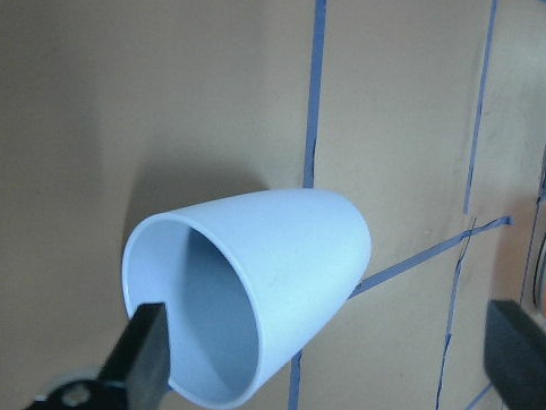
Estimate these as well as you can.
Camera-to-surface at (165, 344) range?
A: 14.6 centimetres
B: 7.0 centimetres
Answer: A
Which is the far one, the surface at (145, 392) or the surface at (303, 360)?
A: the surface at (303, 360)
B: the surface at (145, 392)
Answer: A
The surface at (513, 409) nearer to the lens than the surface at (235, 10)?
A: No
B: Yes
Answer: B
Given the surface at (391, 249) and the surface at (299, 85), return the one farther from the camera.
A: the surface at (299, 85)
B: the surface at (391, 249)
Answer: B
